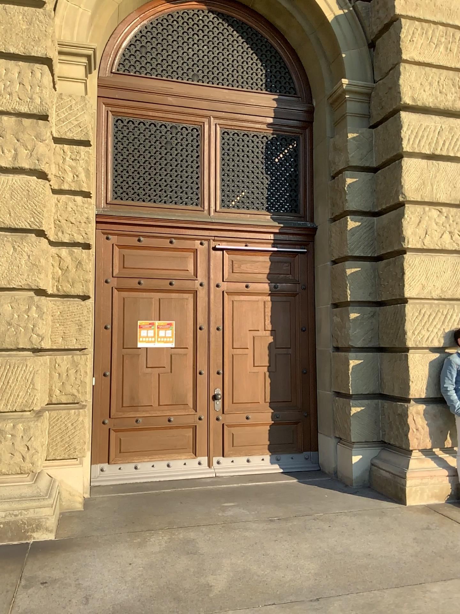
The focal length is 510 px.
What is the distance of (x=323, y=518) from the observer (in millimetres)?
4461

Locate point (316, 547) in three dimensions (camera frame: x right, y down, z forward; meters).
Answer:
(0.65, 1.85, 3.81)

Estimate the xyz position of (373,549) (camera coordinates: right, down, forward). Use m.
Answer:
(1.07, 1.84, 3.76)

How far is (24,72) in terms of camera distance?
4.53 meters

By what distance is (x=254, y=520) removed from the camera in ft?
14.4

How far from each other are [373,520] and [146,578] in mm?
2099

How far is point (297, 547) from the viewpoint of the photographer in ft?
12.5

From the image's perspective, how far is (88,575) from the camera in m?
3.36

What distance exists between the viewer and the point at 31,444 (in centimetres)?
435

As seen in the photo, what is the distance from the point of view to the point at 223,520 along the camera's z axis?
4379 millimetres

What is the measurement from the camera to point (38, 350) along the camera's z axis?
4473mm

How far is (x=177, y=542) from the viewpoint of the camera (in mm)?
3902

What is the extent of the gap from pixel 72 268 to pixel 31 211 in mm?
705

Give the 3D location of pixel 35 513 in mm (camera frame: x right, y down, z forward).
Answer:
(-1523, 1678, 4012)
